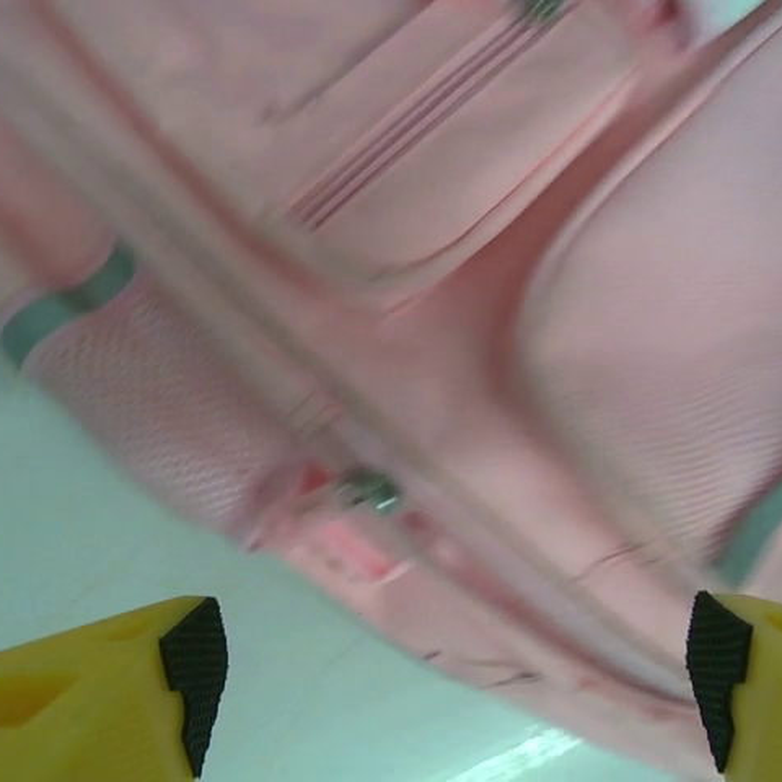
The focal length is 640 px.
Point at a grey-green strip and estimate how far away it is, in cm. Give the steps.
Position in the image: (52, 310)
Edges: (4, 348), (133, 257)
Apparent size = sqrt((133 - 4)**2 + (348 - 257)**2) = 158 px
True size ~ 4.1 cm
Distance = focal length * true size / apparent size = 640 * 4.1 / 158 = 16.6 cm
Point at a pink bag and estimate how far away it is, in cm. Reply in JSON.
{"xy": [541, 318], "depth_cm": 16.7}
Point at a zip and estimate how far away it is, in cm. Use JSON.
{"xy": [458, 85], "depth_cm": 17.1}
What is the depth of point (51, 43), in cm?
17.0
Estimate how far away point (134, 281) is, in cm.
17.3
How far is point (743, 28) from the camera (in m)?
0.19
